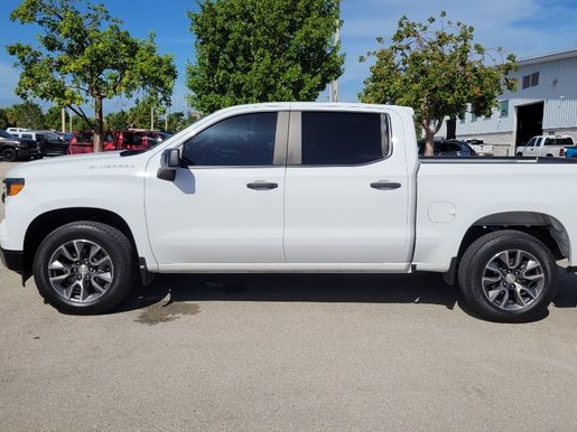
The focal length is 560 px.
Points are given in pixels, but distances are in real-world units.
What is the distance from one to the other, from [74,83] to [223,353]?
22.1 m

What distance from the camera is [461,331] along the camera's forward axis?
4824 mm

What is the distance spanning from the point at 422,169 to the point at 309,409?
2.42m

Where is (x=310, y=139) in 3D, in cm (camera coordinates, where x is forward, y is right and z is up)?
(506, 21, 70)

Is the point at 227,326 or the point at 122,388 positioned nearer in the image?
the point at 122,388

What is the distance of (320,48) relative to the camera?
21.2 m

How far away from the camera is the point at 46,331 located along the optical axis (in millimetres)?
4818

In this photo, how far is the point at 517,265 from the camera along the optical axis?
5.01 meters

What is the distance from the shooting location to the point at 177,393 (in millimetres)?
3701

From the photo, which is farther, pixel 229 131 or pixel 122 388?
pixel 229 131

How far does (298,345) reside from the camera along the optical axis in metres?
4.50

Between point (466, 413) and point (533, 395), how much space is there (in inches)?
22.4

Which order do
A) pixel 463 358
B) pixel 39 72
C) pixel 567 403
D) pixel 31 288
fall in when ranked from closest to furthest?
pixel 567 403
pixel 463 358
pixel 31 288
pixel 39 72

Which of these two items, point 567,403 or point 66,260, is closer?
point 567,403

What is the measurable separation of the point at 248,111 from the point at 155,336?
84.3 inches

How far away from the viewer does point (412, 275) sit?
21.9ft

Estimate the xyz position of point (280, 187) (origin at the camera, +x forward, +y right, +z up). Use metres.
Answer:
(4.92, -0.07, 0.25)

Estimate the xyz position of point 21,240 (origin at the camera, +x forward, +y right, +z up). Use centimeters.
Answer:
(506, -238, -21)

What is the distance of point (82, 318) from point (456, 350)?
3.30 metres

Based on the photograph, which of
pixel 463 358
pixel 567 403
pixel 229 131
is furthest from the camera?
pixel 229 131

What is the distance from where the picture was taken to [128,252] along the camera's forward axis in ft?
16.6

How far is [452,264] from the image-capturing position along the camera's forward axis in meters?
5.03

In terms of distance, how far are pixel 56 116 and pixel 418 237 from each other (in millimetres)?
83230
